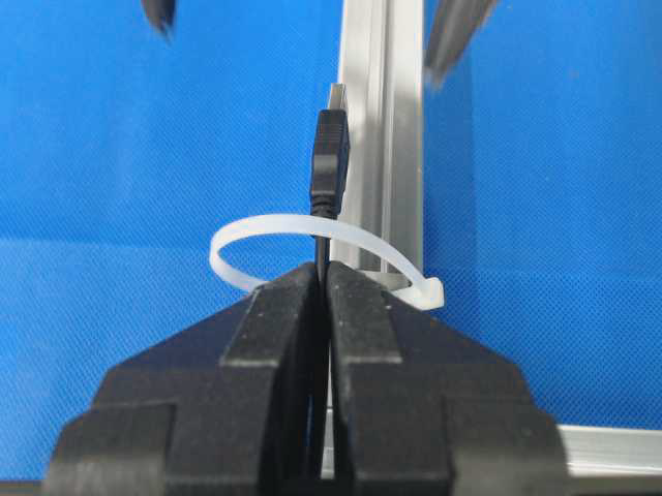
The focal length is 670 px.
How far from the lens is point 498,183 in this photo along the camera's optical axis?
0.242 metres

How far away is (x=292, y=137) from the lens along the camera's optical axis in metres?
0.250

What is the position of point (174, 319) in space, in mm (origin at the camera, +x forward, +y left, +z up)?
(219, 50, -20)

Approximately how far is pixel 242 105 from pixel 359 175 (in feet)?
0.226

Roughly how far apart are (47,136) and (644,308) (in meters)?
0.220

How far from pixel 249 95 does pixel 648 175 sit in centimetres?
15.0

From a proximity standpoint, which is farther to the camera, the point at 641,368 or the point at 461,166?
the point at 461,166

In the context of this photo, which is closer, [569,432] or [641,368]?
[569,432]

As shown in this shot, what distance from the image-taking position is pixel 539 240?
0.232m

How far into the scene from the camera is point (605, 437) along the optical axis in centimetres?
17.6

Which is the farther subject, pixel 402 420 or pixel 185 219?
pixel 185 219

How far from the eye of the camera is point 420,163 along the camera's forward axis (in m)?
0.211

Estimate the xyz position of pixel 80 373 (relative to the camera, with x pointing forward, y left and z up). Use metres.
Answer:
(0.211, 0.077, -0.036)

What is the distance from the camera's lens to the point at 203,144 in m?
0.249

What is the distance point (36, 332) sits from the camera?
0.217m

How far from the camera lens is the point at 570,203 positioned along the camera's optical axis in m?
0.239

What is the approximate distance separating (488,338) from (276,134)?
0.349 feet

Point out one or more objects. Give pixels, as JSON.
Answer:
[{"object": "wire", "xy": [332, 155]}]
